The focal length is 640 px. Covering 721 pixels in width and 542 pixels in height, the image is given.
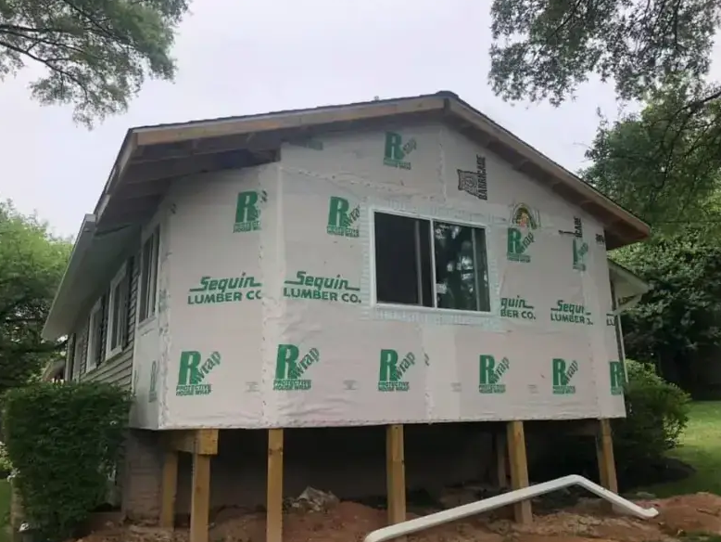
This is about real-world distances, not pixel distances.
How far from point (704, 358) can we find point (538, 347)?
16.1m

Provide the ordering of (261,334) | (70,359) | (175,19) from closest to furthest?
1. (261,334)
2. (175,19)
3. (70,359)

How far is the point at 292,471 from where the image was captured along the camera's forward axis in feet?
27.4

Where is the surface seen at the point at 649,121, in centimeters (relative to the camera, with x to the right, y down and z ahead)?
(498, -258, 1103)

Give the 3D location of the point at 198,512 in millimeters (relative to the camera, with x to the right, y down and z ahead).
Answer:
(-1581, 2360, 6267)

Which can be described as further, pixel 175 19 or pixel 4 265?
pixel 4 265

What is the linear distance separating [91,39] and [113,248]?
20.3ft

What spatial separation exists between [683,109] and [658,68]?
3.59ft

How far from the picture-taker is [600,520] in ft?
25.8

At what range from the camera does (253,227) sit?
689cm

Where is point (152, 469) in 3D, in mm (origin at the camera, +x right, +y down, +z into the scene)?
(-2619, 2491, 8070)

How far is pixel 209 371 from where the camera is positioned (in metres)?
6.63

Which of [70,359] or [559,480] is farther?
[70,359]

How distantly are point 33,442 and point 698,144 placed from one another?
10.8 meters

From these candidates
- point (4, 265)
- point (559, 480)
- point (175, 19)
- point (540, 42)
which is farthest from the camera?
point (4, 265)

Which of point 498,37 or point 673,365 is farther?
point 673,365

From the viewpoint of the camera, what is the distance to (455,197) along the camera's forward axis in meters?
8.14

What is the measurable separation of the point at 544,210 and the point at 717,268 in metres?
15.2

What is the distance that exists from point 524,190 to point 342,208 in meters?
2.95

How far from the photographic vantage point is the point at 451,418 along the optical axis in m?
7.48

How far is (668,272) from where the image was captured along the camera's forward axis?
70.5 feet

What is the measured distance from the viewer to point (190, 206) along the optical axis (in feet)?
23.7

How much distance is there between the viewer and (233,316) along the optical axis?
22.1 ft
